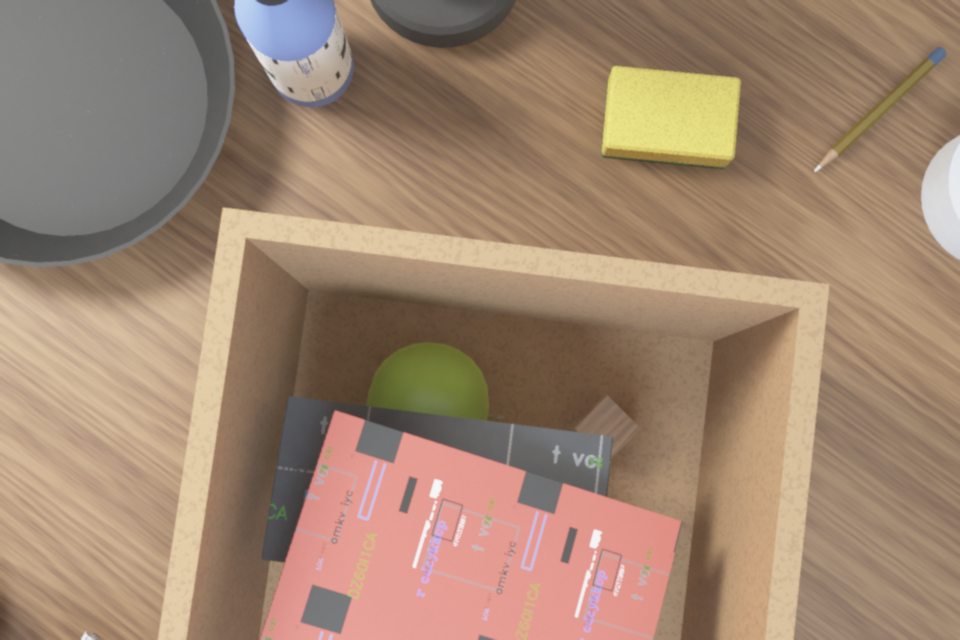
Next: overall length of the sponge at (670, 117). 8.6 cm.
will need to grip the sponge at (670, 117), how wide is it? 5.9 cm.
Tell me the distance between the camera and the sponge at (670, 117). 78.5 cm.
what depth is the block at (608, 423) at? 76.5 cm.
